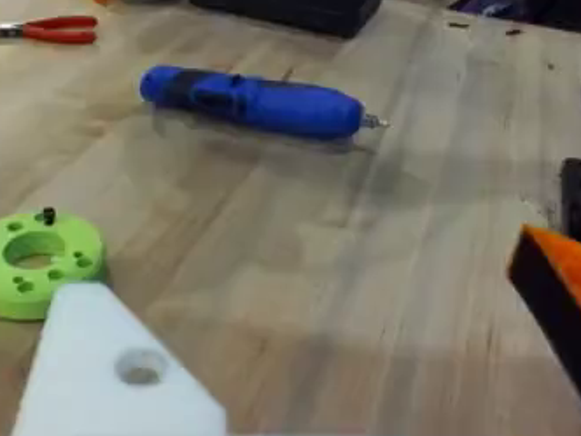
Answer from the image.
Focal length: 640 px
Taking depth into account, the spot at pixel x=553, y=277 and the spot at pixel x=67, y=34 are twenty-five inches apart.
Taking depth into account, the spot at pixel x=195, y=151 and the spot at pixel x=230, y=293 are seven inches apart.
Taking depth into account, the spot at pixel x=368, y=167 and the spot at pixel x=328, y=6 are twelve inches apart.
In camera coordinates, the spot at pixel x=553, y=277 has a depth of eight inches.
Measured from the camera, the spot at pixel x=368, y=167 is twenty-two inches away.
